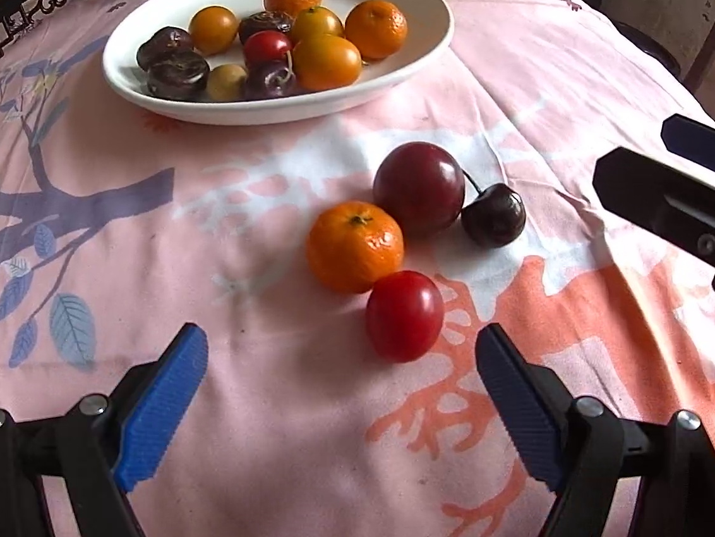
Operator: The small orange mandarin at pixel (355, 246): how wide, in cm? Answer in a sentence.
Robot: The width of the small orange mandarin at pixel (355, 246) is 3.7cm.
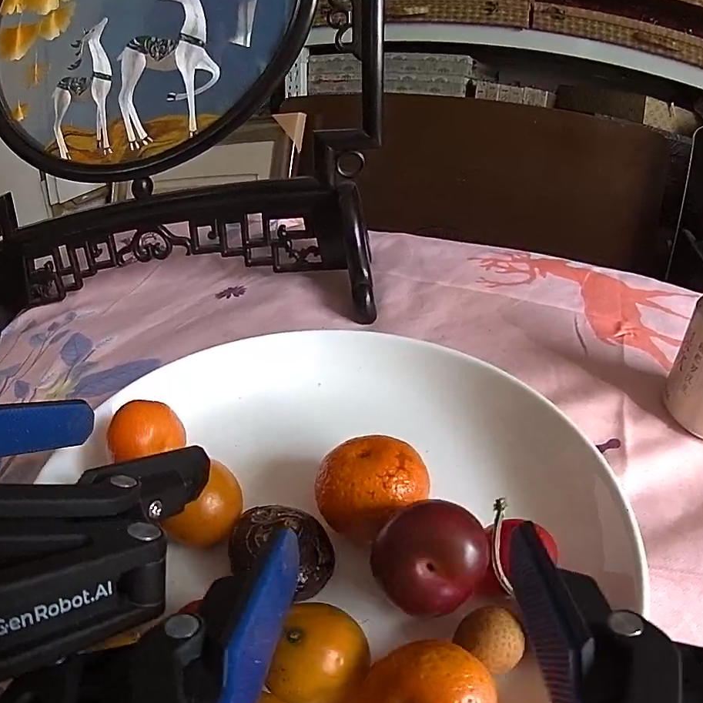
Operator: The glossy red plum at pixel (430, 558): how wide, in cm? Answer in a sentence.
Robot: The width of the glossy red plum at pixel (430, 558) is 3.9cm.
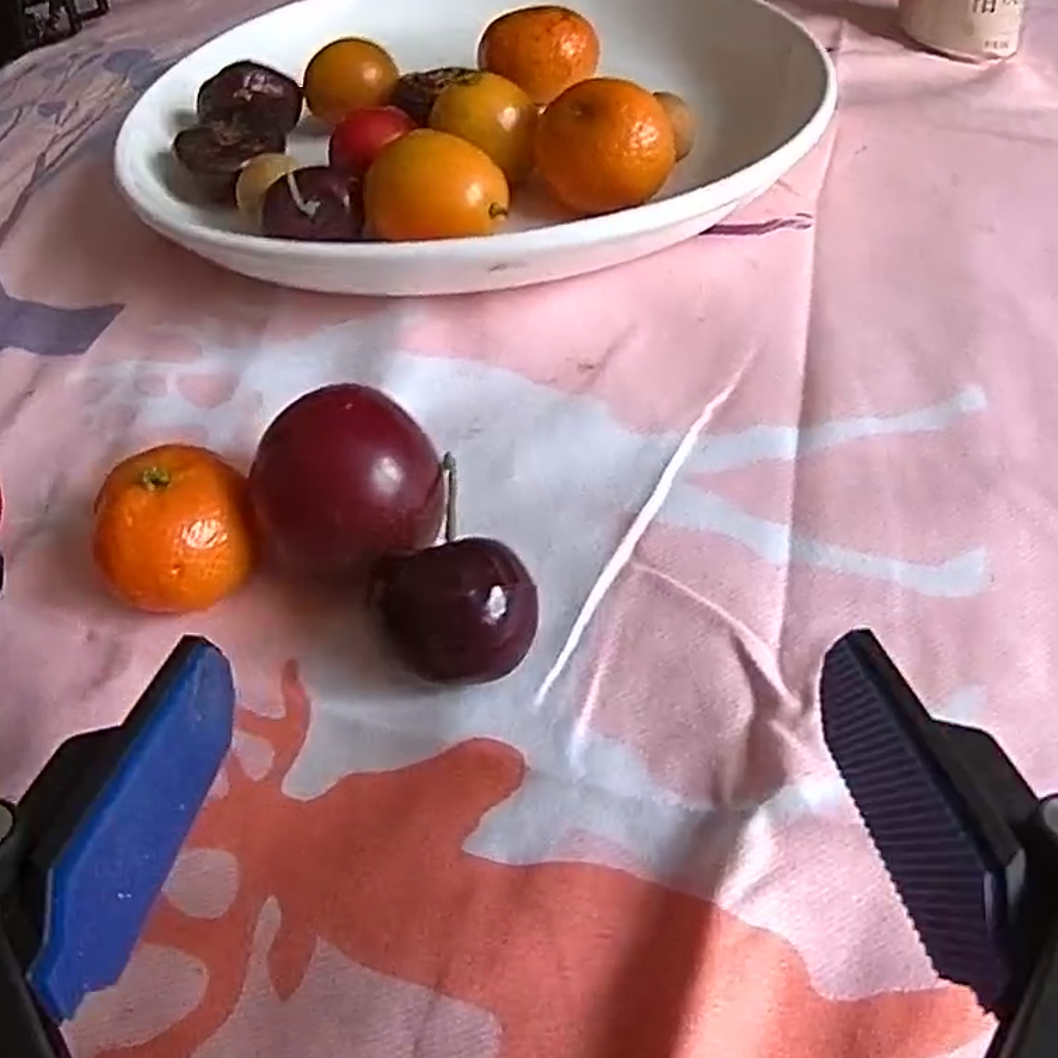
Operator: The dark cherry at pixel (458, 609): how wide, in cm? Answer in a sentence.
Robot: The width of the dark cherry at pixel (458, 609) is 2.8cm.
